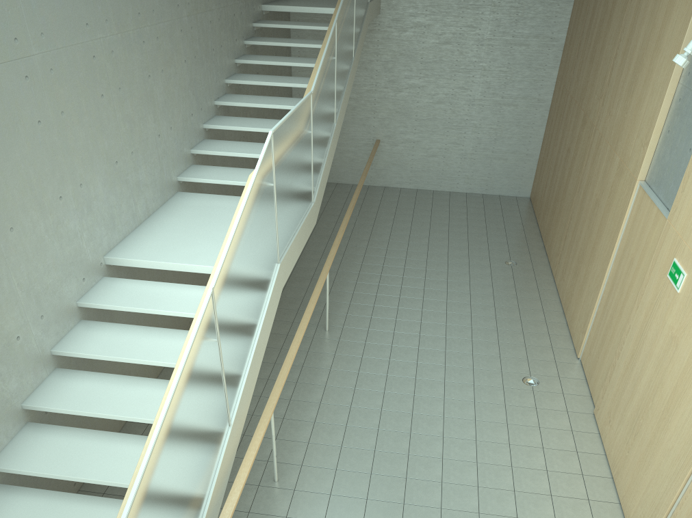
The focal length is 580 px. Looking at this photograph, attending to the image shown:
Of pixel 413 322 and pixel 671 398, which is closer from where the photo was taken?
pixel 671 398

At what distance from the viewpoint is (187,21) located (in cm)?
712

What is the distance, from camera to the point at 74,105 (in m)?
4.91

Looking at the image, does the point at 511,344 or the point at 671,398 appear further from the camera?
the point at 511,344

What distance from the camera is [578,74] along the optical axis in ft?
31.7

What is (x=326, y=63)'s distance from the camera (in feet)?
22.1

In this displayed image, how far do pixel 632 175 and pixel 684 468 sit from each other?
3306 mm

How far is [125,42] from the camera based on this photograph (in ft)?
18.9

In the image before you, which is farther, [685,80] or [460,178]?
[460,178]

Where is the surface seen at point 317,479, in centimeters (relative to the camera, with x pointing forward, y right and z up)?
(490, -26, -192)

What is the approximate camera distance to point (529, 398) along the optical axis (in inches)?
241

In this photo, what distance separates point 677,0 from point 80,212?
5.45m

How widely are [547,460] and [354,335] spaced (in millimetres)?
2867

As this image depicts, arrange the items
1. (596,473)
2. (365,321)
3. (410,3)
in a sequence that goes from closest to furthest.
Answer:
1. (596,473)
2. (365,321)
3. (410,3)

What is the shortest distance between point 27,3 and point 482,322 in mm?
5527

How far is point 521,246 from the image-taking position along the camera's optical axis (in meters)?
9.98

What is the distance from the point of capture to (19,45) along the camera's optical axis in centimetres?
432

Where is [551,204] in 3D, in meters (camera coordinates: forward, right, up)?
(10.01, 3.30, 0.82)

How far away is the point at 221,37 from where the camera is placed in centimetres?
820

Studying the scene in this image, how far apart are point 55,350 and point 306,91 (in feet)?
11.9

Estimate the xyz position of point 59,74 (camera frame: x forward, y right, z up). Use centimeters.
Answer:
(475, -206, 127)

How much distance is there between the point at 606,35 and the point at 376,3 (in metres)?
3.85

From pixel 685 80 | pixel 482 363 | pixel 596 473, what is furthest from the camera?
pixel 482 363
